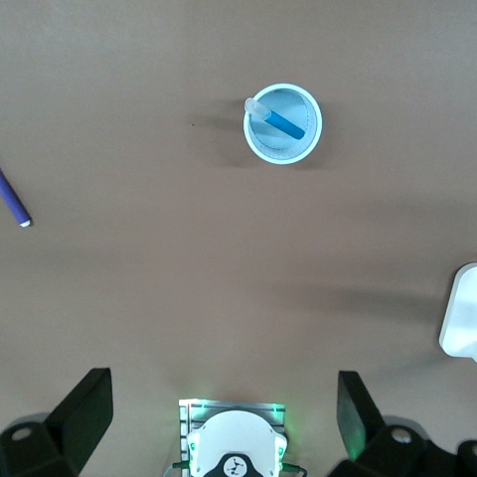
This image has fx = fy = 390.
For the TCP to aim directly at the blue marker at 281,122, the required in-plane correction is 4.8 cm to the right and 16.6 cm up.
The blue marker at 281,122 lies ahead of the gripper tips, along the gripper axis, by 32.7 cm.
